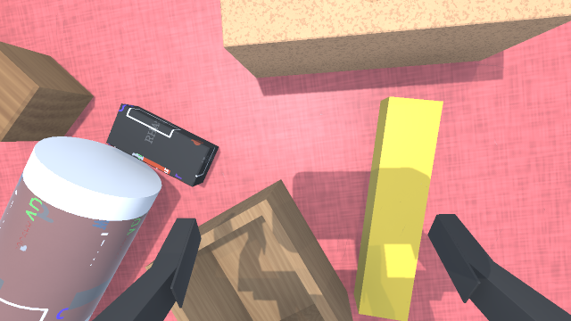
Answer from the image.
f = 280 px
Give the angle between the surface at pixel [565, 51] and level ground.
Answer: 0 degrees
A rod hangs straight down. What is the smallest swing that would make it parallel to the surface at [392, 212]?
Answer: 90 degrees
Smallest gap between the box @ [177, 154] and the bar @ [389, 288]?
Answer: 10.3cm
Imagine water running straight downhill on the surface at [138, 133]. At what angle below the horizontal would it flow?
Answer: 0 degrees
